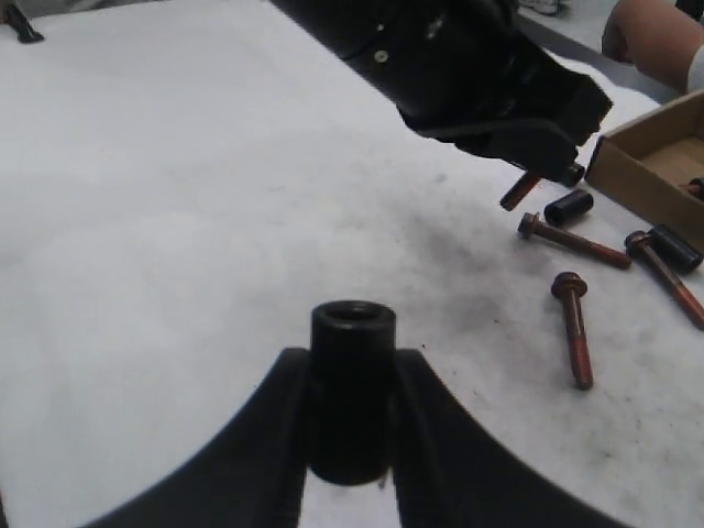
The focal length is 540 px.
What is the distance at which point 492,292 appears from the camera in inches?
13.53

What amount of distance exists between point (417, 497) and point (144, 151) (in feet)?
1.326

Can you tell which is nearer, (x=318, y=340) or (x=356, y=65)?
(x=318, y=340)

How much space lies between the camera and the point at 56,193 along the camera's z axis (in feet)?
1.276

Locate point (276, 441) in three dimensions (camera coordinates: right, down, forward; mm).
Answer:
(-11, 30, 80)

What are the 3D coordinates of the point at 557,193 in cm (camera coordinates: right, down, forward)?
(16.1, -3.7, 42.5)

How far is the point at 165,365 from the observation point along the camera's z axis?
29.0cm

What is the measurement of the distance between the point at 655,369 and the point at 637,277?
0.074 meters

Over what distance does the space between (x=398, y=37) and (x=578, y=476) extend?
218mm

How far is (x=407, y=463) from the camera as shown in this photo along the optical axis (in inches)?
3.76

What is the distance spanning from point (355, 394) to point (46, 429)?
224 mm

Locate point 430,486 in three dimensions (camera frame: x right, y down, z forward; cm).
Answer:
(1.1, 3.4, 7.5)

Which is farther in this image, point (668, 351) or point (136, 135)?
point (136, 135)

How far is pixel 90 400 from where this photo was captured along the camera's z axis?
10.76 inches

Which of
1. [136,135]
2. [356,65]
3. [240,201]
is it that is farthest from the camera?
[136,135]

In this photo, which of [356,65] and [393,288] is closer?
[356,65]

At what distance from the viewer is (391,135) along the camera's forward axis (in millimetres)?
473

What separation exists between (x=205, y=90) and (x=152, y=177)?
0.454ft

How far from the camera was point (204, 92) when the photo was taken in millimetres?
506

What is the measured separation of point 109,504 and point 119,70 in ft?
1.373

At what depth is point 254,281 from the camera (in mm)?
339

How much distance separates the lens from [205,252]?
35.5cm

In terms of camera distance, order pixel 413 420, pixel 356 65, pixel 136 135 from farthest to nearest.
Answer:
pixel 136 135, pixel 356 65, pixel 413 420
